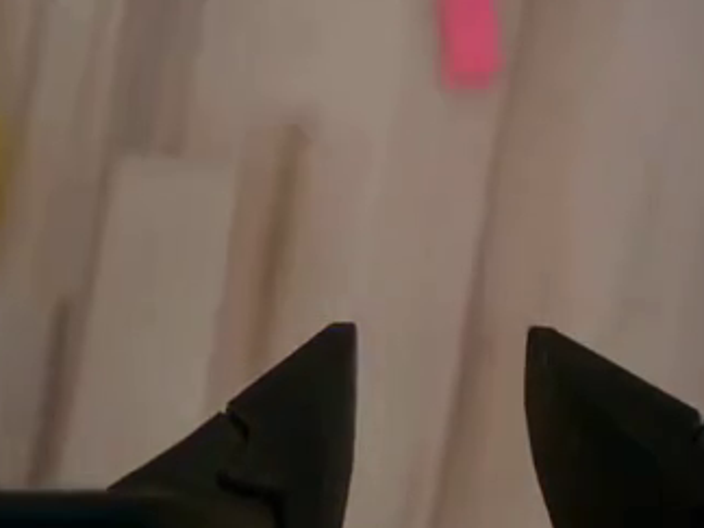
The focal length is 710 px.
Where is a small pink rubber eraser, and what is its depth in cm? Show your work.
Pixel: (468, 20)
Edge pixels: (439, 19), (495, 14)
Span in the image = sqrt((495 - 439)**2 + (19 - 14)**2) = 56 px
True span ~ 2.2 cm
Depth = focal length * true span / span in the image = 710 * 2.2 / 56 = 27.9 cm
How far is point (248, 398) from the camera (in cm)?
7.9
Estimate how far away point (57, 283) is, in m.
0.236
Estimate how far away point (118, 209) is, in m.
0.239
